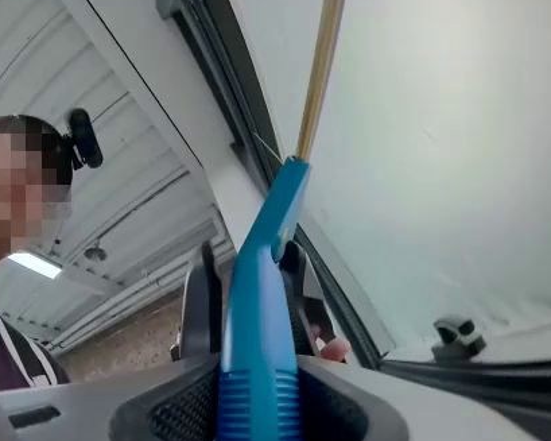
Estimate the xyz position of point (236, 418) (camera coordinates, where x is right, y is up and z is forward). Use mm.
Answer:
(-13, -69, 50)

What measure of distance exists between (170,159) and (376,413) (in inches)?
75.43

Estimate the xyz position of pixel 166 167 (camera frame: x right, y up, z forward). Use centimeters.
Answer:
(-93.3, 48.3, 164.8)

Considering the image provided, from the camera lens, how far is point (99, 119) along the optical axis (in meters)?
1.129

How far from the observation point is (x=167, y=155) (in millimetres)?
1585

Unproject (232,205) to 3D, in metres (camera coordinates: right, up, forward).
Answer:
(-0.238, 0.086, 1.125)

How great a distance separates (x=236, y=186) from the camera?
1.202 meters

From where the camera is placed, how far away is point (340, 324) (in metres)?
0.629

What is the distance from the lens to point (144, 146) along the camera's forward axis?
1439mm

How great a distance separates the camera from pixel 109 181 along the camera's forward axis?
1.444 metres

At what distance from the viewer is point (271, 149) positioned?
0.734 metres

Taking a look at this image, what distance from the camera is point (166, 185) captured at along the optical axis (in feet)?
5.721

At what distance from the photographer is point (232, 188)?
1.207 metres
